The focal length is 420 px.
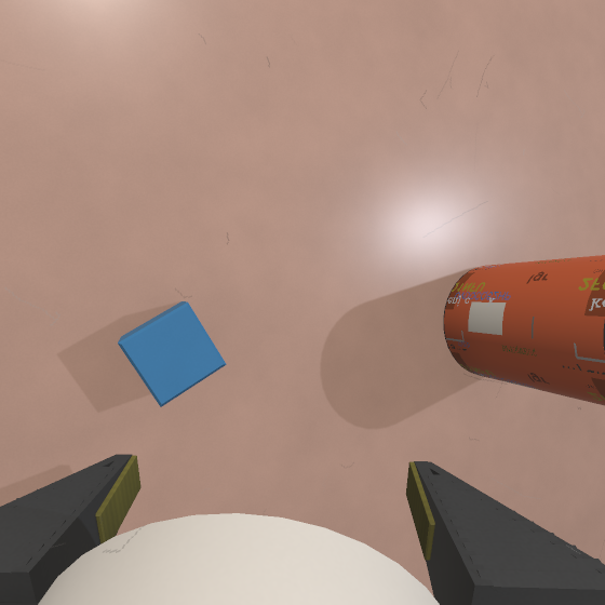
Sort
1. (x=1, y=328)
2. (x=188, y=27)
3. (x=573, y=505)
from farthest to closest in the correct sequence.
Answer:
(x=573, y=505)
(x=188, y=27)
(x=1, y=328)

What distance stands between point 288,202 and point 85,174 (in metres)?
0.102

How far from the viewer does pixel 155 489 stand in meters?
0.215

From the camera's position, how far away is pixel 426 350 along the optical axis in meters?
0.272

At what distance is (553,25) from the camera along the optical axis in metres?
0.306

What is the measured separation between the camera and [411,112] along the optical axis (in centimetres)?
26.5

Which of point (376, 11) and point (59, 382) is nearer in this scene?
point (59, 382)

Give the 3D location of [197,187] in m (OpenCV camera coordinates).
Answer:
(-0.055, -0.060, 0.220)

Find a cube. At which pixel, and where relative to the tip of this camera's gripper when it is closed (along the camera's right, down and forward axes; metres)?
(172, 352), offset (-0.048, -0.028, 0.062)

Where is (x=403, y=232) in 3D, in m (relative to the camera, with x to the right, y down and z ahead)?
(0.063, -0.043, 0.264)

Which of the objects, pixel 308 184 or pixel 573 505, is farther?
pixel 573 505

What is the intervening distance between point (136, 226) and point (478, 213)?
0.215 metres

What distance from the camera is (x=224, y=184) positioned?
0.225 meters

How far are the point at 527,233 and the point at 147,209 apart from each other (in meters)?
0.253

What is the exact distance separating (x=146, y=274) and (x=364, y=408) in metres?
0.147

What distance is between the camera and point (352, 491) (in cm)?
25.5

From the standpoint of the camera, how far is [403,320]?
0.265 metres

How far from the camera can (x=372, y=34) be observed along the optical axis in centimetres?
25.5

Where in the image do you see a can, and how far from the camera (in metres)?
(533, 324), 0.208 metres
